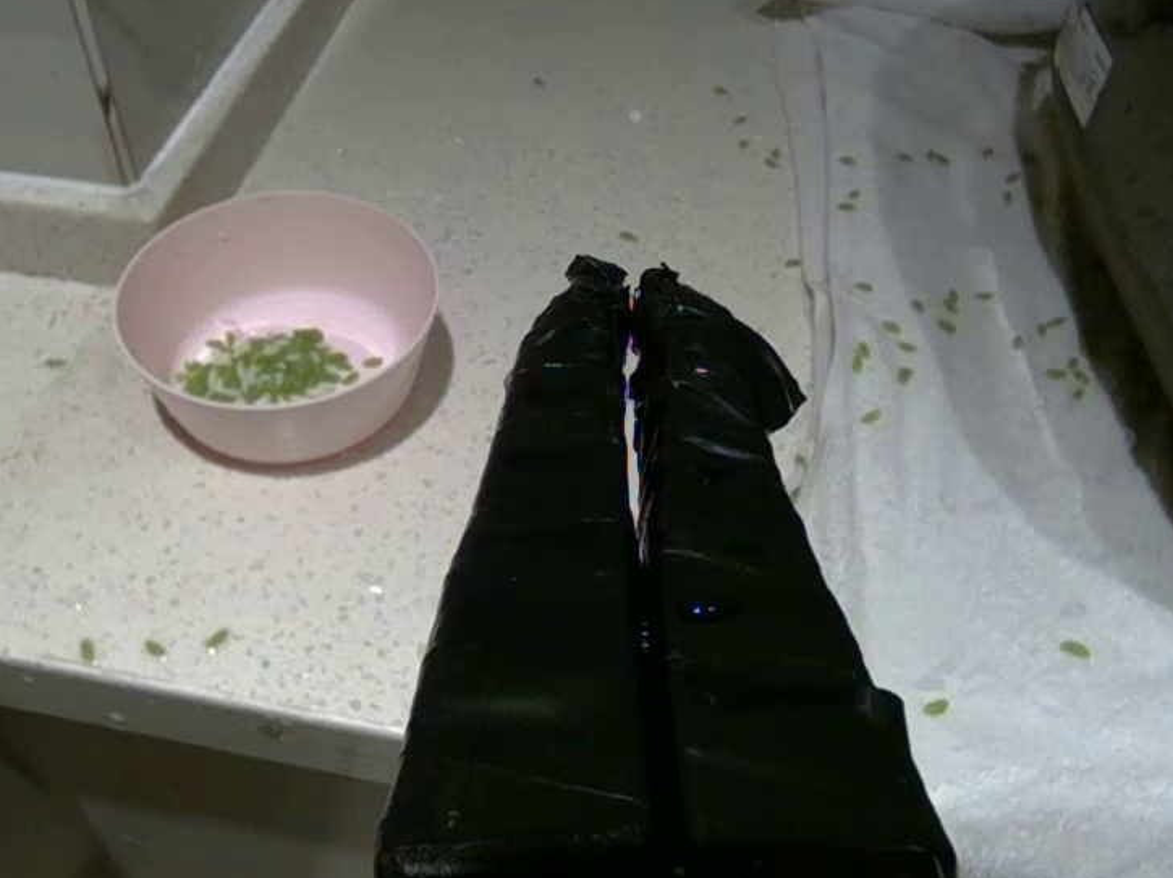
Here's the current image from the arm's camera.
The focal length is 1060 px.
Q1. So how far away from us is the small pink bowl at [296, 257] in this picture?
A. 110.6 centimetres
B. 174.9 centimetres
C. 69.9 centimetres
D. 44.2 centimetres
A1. D

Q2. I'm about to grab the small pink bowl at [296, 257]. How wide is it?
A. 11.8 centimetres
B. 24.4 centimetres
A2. A

